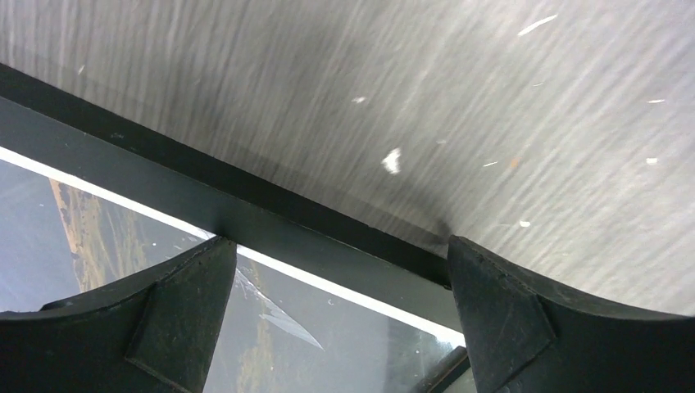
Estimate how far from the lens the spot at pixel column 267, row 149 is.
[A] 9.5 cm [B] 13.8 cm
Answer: [B] 13.8 cm
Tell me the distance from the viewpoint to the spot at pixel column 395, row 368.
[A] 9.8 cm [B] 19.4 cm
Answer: [B] 19.4 cm
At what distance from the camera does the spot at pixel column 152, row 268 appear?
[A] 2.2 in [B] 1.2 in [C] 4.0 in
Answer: [C] 4.0 in
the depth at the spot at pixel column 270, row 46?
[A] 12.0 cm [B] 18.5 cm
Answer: [A] 12.0 cm
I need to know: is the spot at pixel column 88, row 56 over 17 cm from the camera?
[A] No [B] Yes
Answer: [A] No
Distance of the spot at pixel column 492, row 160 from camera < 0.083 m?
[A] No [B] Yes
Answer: [A] No
